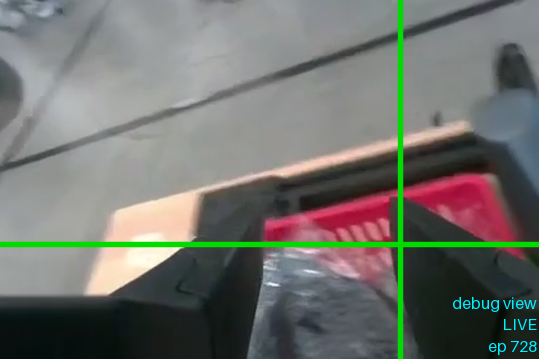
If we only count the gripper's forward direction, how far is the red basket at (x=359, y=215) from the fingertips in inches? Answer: 2.8
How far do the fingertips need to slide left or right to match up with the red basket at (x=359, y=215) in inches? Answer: right by 0.8
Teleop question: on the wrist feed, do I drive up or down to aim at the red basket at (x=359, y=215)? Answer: down
